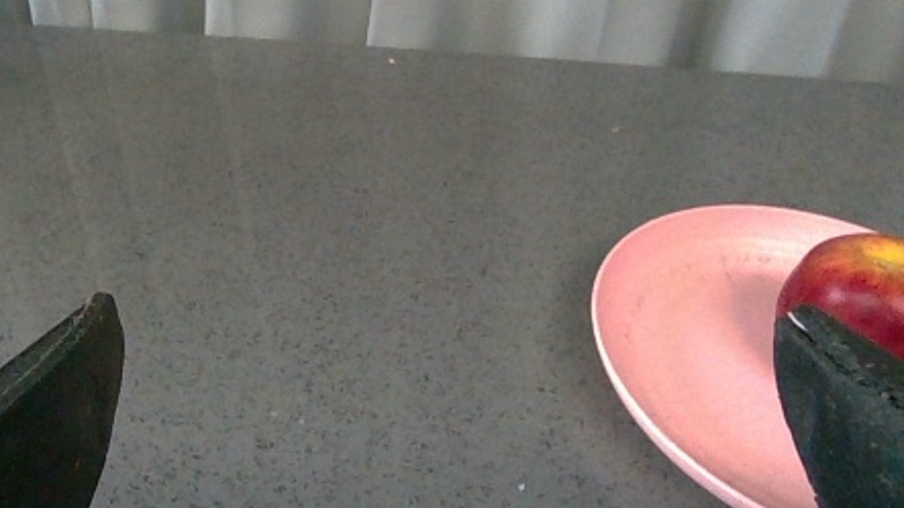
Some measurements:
### how much left or right till im lined up with the apple
219 millimeters to the right.

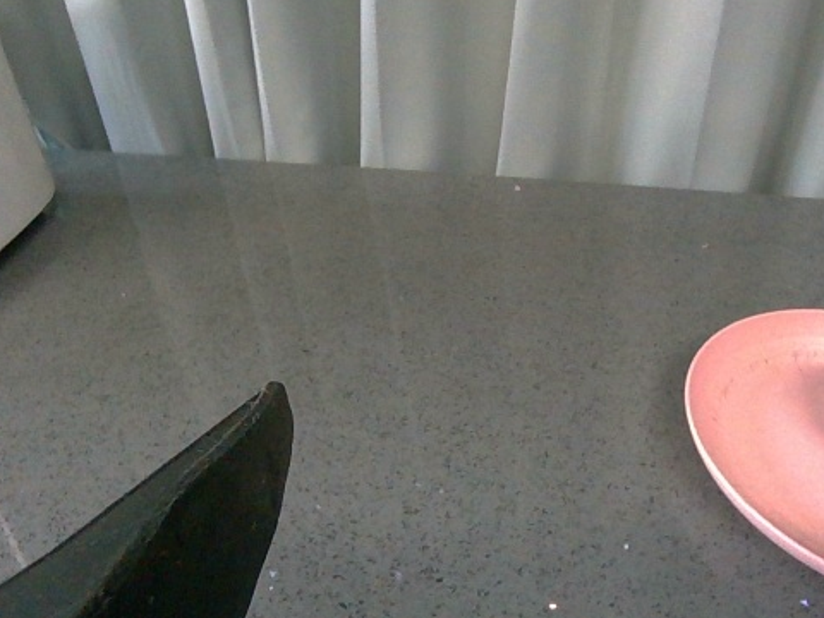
### how much left or right till im lined up with the plate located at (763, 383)
169 millimeters to the right.

